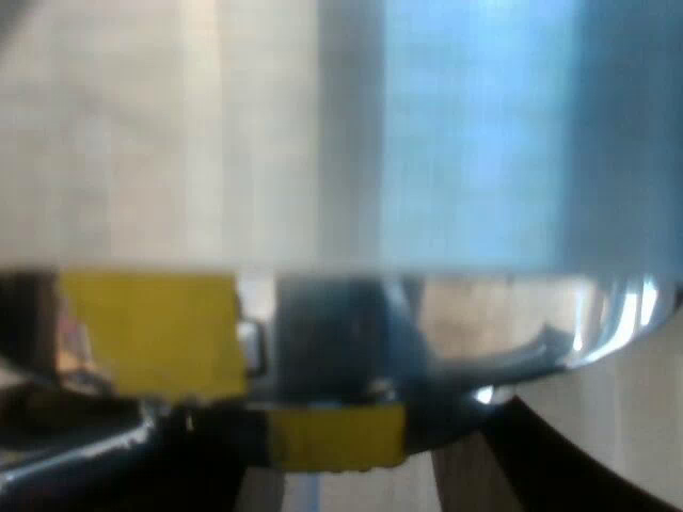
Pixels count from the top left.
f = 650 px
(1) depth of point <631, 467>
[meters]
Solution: 0.324
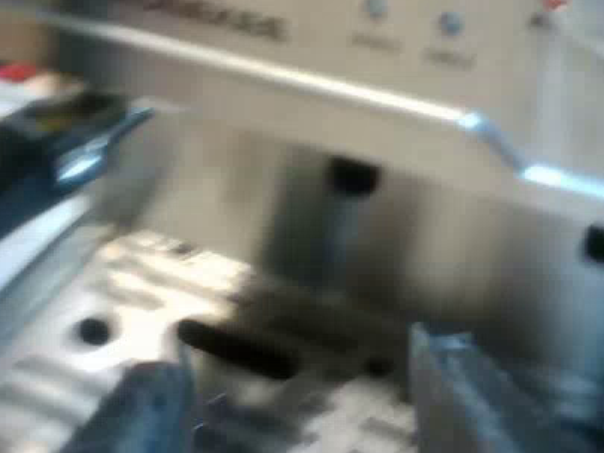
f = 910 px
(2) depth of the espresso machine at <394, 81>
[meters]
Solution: 0.169
